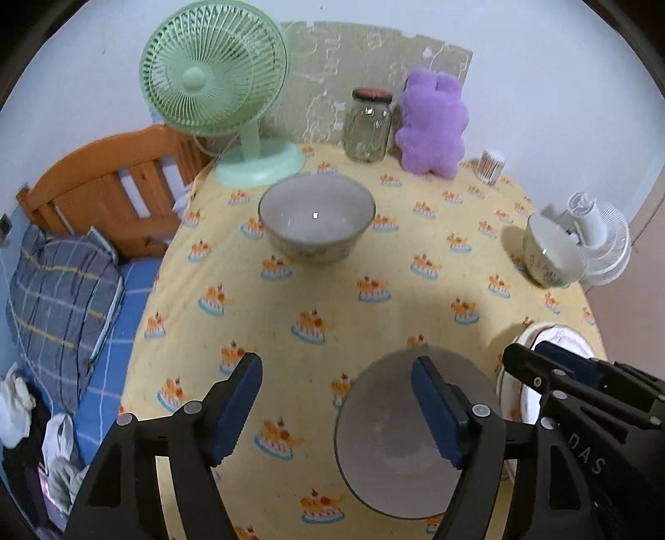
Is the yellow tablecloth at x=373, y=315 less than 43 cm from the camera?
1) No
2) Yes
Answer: 2)
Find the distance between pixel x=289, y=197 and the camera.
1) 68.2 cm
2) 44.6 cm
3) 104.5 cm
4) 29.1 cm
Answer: 4)
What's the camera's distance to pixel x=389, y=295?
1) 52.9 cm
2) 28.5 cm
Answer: 2)
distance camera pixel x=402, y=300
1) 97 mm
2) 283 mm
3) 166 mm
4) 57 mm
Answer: 2)
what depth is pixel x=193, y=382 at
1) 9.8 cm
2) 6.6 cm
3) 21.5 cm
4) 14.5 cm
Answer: 3)
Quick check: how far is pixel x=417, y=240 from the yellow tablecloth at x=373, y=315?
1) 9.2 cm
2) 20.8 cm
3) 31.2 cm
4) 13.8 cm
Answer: 4)
